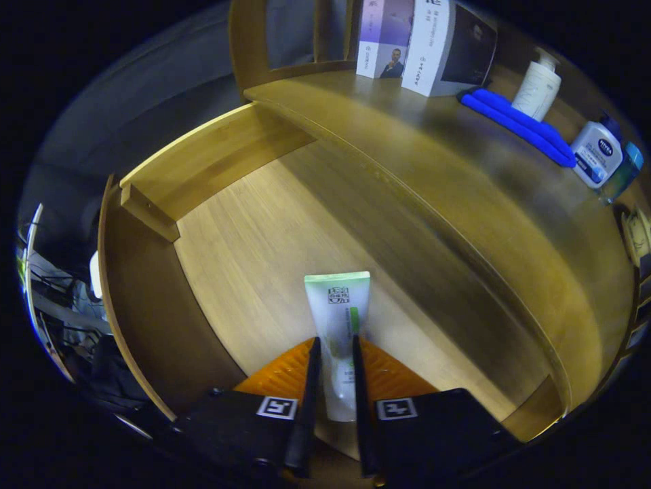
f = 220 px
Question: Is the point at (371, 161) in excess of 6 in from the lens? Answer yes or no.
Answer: no

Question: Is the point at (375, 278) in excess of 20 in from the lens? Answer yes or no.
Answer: no

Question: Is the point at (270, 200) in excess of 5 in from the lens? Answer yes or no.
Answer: yes

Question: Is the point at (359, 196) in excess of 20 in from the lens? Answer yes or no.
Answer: no

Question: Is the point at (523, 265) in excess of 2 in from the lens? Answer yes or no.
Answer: yes

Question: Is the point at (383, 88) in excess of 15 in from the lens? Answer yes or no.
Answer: no

